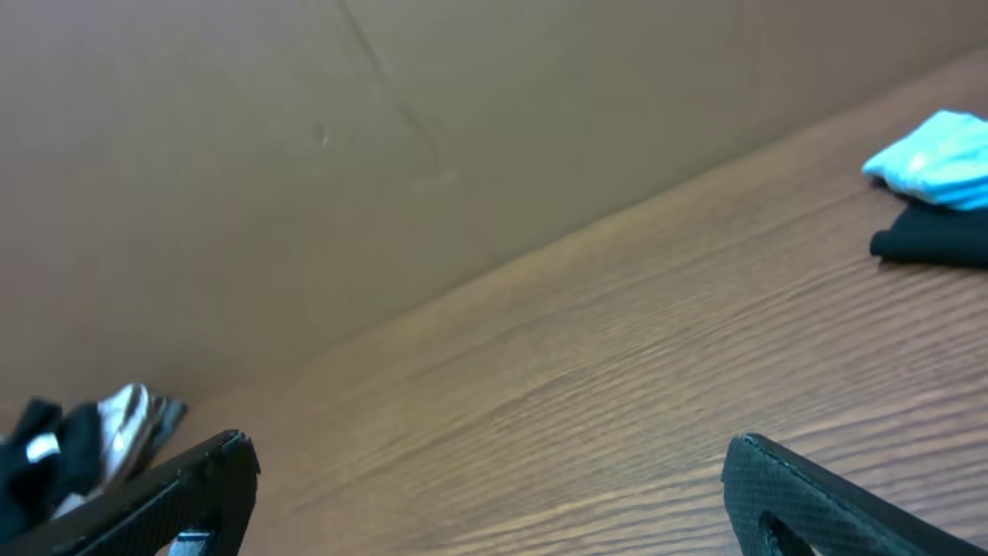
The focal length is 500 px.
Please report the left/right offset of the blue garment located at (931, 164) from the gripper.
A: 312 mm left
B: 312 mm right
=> B: 312 mm right
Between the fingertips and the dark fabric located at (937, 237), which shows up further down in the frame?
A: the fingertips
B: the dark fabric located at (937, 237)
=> A: the fingertips
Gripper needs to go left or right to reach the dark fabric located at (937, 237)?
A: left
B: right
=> B: right
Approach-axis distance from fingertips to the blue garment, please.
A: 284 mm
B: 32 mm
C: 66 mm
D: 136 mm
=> A: 284 mm
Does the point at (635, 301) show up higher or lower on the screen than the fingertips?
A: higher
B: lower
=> A: higher
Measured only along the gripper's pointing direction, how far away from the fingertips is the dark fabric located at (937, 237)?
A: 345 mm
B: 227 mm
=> B: 227 mm
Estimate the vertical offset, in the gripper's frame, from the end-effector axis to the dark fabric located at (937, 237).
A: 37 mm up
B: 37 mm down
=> B: 37 mm down
